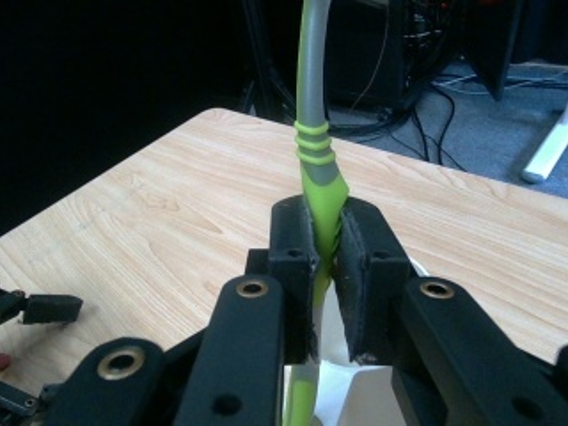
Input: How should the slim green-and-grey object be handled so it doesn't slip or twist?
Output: Keep a steady, moderate grip on its handle and move it slowly.
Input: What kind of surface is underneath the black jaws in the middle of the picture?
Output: The jaws are above a light tabletop with a wood-grain pattern.
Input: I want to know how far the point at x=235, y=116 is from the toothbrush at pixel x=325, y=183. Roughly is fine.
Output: ~517 millimetres.
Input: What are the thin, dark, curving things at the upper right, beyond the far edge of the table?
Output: They are cables.
